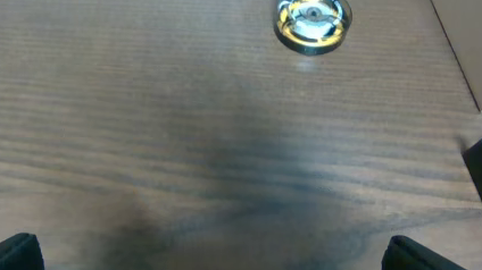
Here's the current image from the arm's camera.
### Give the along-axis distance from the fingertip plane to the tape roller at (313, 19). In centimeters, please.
16.2

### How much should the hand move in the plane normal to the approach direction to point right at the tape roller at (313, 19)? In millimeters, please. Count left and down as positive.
(-64, -30)

